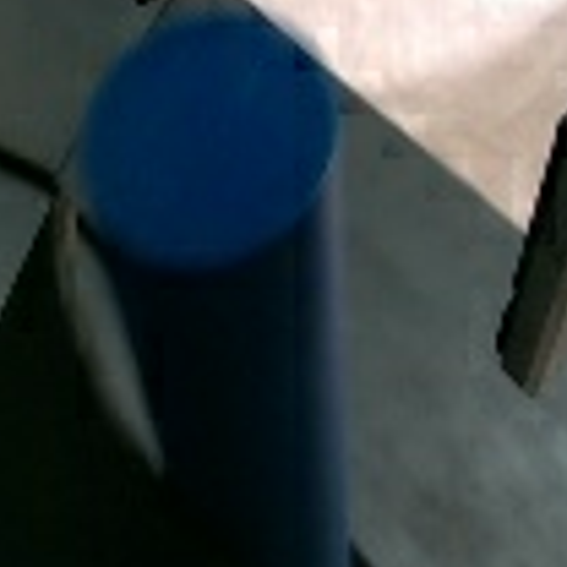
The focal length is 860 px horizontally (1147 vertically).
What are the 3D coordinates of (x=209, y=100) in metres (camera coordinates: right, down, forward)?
(-0.011, -0.021, 0.132)

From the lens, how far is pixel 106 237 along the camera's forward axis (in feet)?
0.403

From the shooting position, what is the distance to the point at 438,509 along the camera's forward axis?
398 millimetres

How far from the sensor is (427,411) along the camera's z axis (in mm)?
430

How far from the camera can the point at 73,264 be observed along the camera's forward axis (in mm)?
192

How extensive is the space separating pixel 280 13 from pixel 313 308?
2.026 ft

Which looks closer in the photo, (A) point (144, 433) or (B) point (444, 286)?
(A) point (144, 433)

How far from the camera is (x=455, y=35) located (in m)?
0.643

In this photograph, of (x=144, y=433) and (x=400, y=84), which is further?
(x=400, y=84)

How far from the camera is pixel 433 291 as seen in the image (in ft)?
1.561

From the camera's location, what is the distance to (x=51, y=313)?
189mm

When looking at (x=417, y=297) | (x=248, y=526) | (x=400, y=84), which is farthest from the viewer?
(x=400, y=84)

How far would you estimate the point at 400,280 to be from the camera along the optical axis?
1.572ft

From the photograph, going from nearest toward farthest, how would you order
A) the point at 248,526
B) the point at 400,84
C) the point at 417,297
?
the point at 248,526
the point at 417,297
the point at 400,84

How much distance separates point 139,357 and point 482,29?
54.1cm

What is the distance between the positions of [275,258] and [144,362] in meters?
0.032

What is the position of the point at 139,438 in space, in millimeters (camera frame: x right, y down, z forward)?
(-29, 24, 173)

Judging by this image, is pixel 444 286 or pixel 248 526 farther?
pixel 444 286

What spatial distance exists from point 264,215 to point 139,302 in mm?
22

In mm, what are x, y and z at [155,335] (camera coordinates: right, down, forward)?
(-20, 6, 132)

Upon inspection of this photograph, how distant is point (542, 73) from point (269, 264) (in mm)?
528

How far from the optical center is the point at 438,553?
0.386 m

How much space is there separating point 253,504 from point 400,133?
0.414m
